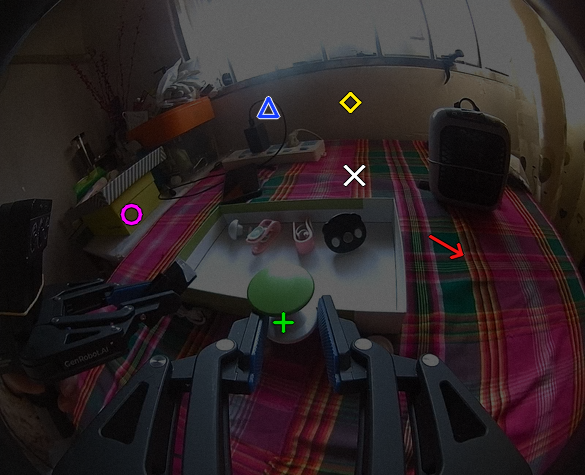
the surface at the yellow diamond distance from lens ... 0.479 m.
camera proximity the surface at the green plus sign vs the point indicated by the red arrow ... The surface at the green plus sign.
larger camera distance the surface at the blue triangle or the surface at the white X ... The surface at the blue triangle.
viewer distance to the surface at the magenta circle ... 0.428 m.
